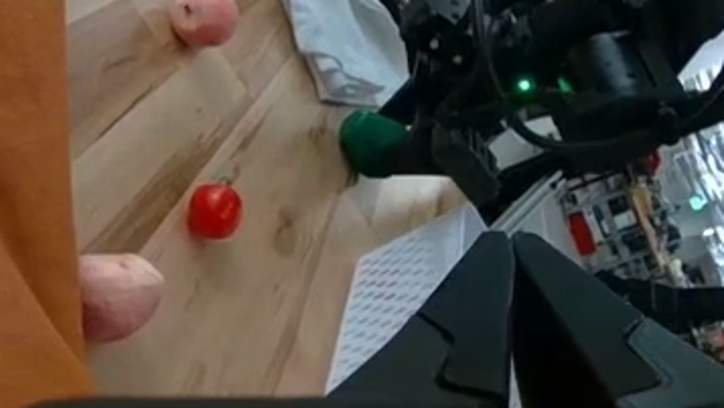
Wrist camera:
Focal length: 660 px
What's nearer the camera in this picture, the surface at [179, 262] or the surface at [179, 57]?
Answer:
The surface at [179, 262]
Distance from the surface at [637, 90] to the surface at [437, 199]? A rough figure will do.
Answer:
12 in
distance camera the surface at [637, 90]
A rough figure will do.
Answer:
15 in
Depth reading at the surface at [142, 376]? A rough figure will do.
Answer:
10 in
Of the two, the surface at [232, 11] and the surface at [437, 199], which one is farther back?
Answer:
The surface at [437, 199]
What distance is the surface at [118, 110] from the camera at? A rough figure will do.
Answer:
12 in
